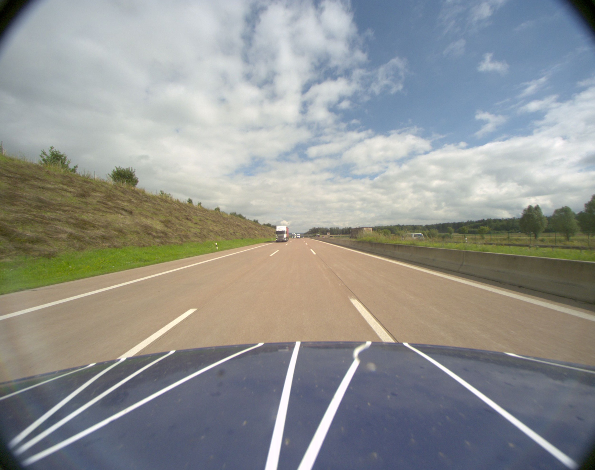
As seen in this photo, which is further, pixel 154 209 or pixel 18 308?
pixel 154 209

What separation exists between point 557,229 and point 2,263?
321 feet

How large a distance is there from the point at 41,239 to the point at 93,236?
11.3ft

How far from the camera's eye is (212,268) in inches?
451

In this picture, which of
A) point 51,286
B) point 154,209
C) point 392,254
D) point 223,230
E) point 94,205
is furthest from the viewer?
point 223,230

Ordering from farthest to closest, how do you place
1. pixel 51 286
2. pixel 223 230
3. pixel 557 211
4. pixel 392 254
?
pixel 557 211
pixel 223 230
pixel 392 254
pixel 51 286

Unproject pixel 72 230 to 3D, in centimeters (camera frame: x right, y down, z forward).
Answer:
(-1640, -50, 1513)

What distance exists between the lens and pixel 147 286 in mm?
7499

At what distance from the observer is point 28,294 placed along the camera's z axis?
22.6ft

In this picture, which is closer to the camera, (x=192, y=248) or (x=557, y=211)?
(x=192, y=248)

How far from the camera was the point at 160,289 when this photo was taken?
22.9 ft

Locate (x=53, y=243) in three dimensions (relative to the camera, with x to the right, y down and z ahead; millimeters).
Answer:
(-15202, 362, 12967)

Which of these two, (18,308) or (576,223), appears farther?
(576,223)

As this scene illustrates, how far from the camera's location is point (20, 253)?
10.9 metres

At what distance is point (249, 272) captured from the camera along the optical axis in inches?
381

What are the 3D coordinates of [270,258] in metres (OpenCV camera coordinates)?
(-2.05, 1.55, 15.18)

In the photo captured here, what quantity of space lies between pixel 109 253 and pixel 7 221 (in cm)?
492

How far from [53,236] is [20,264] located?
380cm

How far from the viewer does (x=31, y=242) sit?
11.8m

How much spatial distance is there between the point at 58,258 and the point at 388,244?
66.6 feet

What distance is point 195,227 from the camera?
3485 centimetres

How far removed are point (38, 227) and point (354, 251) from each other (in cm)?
2241

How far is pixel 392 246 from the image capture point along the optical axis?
13.5m
